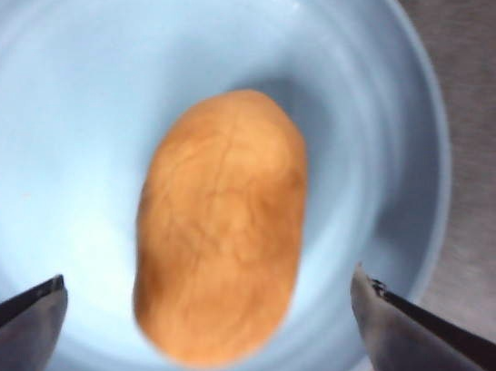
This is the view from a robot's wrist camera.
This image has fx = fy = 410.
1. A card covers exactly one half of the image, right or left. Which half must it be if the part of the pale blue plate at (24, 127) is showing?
Right.
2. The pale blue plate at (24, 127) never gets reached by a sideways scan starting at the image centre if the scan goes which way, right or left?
Right.
